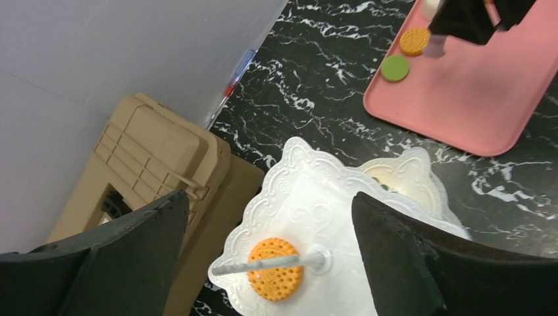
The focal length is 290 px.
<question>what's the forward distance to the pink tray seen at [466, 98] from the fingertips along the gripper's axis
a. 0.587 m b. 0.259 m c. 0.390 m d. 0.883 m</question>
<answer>b. 0.259 m</answer>
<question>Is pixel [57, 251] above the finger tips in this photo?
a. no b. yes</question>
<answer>a. no</answer>
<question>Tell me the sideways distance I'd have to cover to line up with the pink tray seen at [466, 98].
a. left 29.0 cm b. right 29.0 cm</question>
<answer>b. right 29.0 cm</answer>
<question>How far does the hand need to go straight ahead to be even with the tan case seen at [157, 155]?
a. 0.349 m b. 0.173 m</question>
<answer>b. 0.173 m</answer>
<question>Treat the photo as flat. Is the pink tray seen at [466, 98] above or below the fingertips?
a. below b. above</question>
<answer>b. above</answer>
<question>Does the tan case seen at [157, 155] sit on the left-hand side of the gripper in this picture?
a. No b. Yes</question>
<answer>b. Yes</answer>
